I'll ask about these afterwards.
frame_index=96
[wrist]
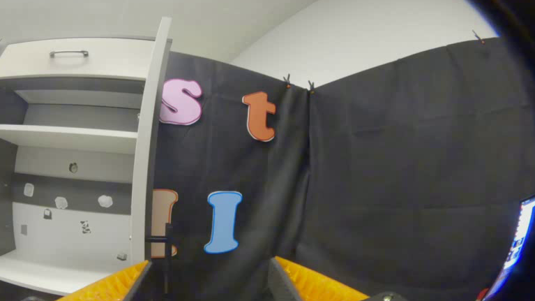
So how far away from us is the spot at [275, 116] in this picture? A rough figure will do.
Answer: 43 inches
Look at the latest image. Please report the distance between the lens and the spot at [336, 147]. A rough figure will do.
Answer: 42 inches
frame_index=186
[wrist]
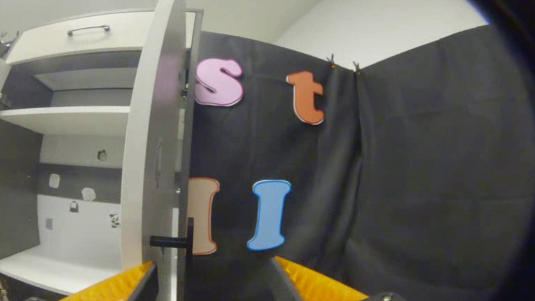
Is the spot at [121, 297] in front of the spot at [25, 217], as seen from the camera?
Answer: yep
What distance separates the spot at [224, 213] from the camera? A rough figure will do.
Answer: 29 inches
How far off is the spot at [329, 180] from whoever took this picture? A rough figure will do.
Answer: 36 inches
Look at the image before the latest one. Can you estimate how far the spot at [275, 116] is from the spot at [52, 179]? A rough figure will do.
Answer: 40 inches
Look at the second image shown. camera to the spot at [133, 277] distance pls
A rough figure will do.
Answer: 4 inches
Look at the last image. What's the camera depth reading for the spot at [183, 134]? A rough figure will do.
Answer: 14 inches
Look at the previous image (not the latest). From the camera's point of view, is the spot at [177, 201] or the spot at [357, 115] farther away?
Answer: the spot at [357, 115]
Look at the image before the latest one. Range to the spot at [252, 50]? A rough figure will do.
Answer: 86 inches
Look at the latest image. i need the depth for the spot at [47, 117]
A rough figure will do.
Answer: 13 inches
